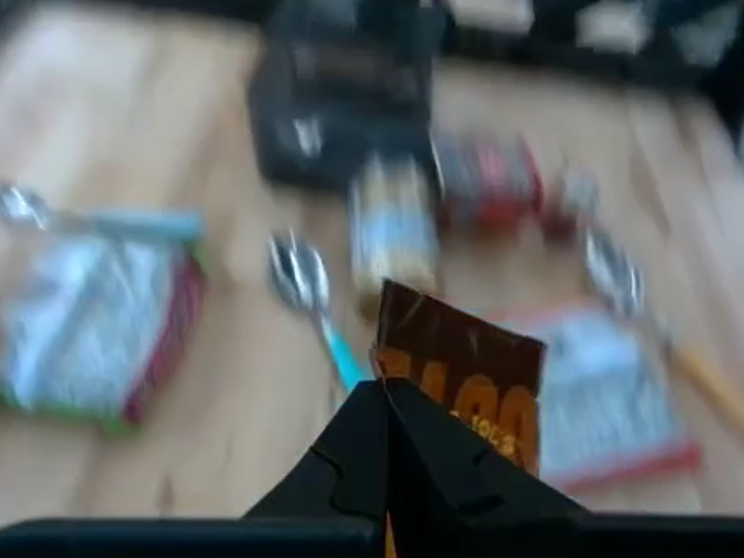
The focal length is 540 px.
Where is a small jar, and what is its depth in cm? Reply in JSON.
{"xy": [394, 228], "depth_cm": 34.3}
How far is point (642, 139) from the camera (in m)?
0.535
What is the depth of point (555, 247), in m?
0.430
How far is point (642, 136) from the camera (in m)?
0.539
